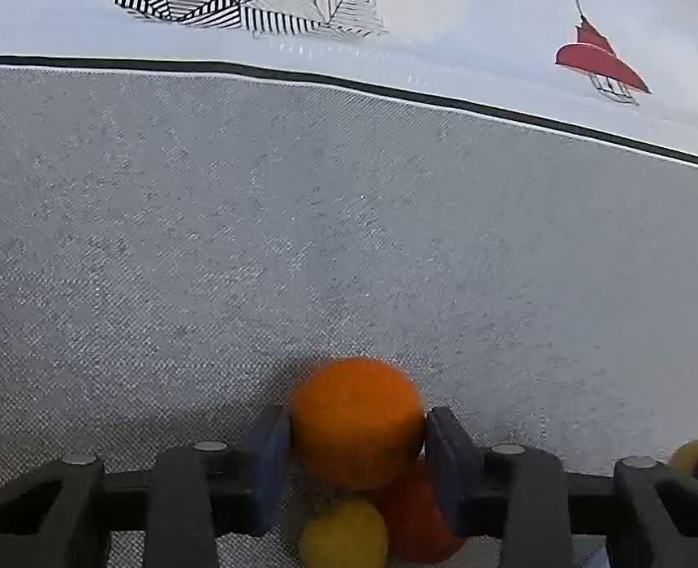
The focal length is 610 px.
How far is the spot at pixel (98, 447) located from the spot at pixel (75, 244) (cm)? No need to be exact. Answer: It's about 6 cm.
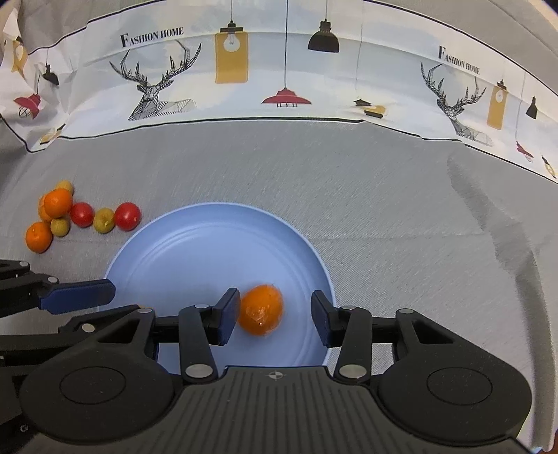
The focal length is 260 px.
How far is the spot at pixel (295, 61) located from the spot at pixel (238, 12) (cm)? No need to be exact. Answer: It's about 14 cm.
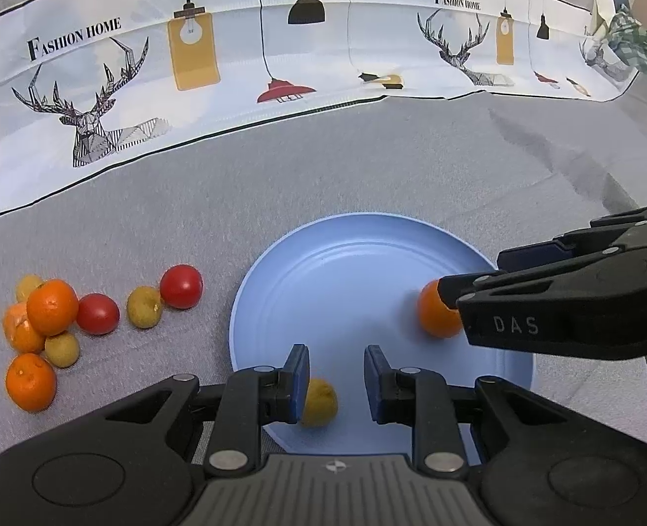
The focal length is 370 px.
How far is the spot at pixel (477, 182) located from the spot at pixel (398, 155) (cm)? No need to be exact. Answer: It's about 9 cm.
